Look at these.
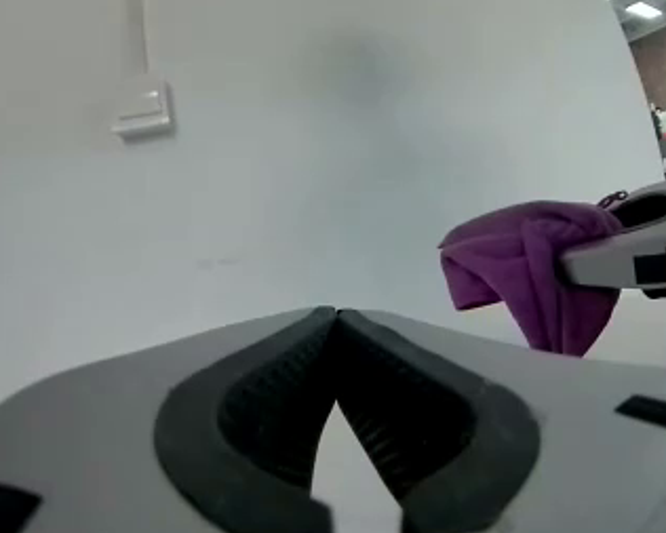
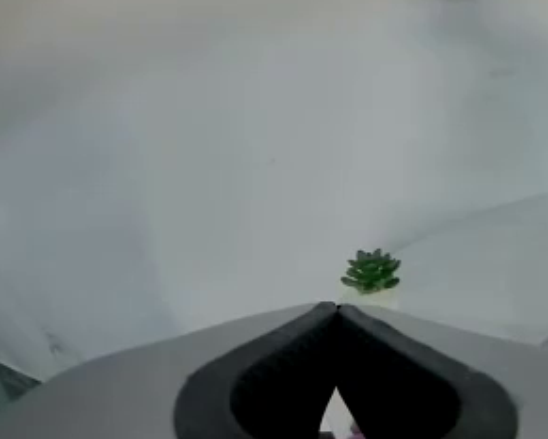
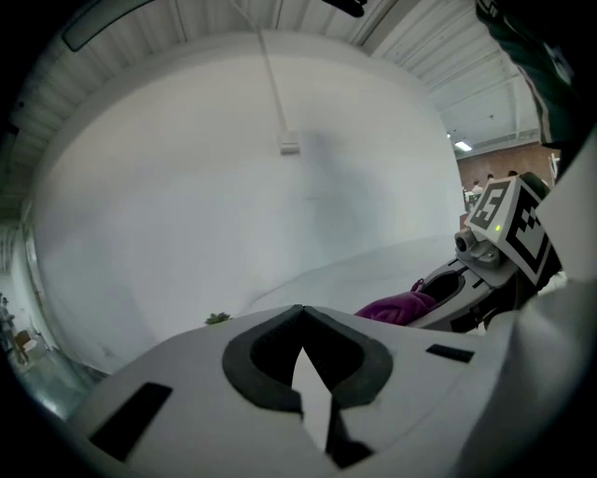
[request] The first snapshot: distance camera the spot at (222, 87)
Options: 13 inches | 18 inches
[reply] 18 inches
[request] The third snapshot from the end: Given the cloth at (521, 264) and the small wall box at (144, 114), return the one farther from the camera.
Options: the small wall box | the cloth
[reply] the small wall box
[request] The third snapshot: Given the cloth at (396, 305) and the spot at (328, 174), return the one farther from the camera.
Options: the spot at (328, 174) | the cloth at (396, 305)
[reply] the spot at (328, 174)
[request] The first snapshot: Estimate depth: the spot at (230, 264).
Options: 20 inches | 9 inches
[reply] 20 inches
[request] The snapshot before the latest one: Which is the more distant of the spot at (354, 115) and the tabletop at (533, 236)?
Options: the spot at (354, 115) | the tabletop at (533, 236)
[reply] the spot at (354, 115)
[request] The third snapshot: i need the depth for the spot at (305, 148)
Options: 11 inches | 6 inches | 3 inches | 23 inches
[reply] 23 inches
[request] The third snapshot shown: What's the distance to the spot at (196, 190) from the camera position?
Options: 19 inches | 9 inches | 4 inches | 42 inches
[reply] 19 inches
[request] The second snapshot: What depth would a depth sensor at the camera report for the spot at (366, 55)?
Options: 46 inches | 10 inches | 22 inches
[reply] 22 inches
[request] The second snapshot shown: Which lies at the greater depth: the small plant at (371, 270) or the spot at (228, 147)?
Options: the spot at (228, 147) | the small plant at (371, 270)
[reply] the spot at (228, 147)
